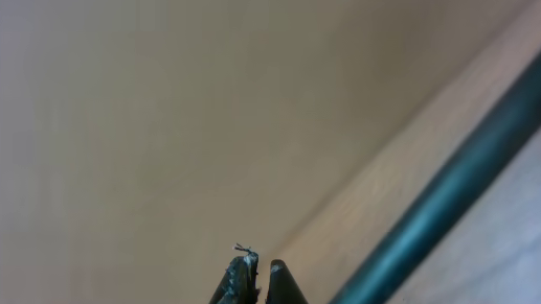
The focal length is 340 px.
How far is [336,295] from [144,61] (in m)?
0.34

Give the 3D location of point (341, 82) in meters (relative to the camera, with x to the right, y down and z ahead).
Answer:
(0.069, -0.068, 0.329)

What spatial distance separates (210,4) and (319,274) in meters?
0.35

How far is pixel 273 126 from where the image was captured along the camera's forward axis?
0.34m

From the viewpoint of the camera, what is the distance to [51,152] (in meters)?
0.28

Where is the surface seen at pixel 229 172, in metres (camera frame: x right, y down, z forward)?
(-0.043, 0.022, 0.362)

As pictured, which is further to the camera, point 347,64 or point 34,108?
point 347,64

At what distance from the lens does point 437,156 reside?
1.196 ft

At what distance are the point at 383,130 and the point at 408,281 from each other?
16.7 cm

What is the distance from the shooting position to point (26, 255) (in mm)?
347

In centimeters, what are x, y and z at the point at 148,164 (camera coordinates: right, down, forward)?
(-11.5, 1.2, 31.9)

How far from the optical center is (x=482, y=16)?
0.33m

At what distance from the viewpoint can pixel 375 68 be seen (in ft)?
1.09

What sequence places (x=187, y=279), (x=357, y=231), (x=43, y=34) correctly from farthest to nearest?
(x=187, y=279) → (x=357, y=231) → (x=43, y=34)

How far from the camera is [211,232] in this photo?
16.64 inches

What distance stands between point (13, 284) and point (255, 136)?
31.6 cm

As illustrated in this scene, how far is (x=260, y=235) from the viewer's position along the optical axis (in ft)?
1.51

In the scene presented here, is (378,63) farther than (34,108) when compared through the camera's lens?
Yes

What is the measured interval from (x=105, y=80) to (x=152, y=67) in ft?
0.12

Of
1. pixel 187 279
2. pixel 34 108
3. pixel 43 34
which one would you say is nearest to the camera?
pixel 43 34

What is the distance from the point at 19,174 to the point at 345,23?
0.30 meters

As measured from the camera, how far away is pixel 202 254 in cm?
44.7

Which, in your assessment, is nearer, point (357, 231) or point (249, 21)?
point (249, 21)
